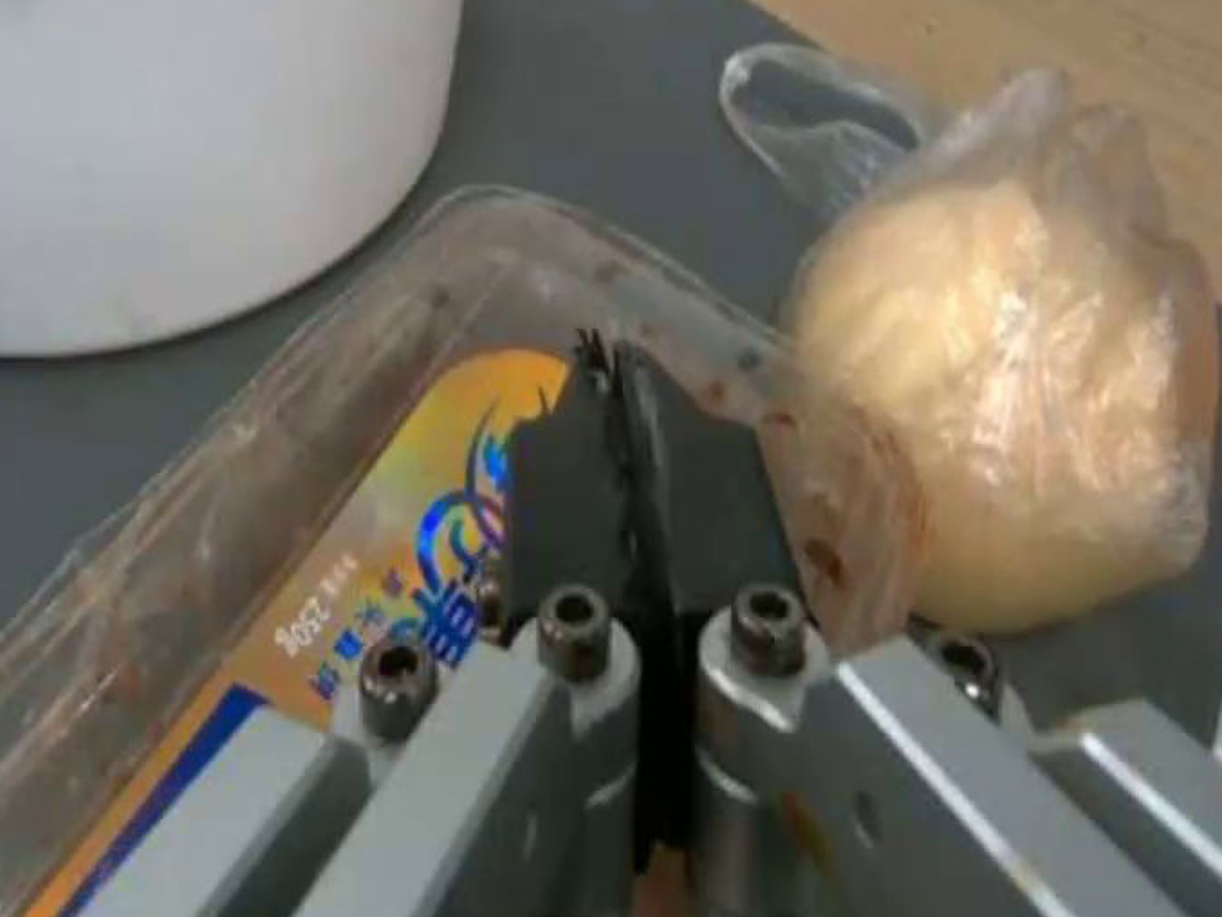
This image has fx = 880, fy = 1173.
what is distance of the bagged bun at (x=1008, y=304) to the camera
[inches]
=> I'd say 6.3 in.
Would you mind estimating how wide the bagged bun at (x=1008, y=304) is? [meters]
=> About 0.065 m, judging by the image.
